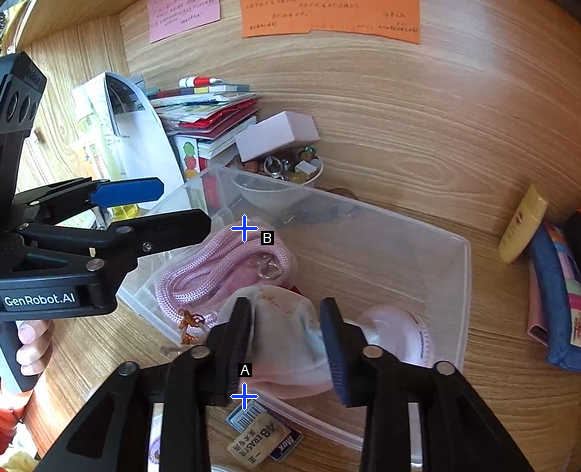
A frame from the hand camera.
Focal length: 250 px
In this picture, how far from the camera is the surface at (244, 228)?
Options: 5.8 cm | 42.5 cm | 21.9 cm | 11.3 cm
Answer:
21.9 cm
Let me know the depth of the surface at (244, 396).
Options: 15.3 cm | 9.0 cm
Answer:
15.3 cm
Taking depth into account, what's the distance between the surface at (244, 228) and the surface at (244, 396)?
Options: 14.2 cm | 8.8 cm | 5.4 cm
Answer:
14.2 cm
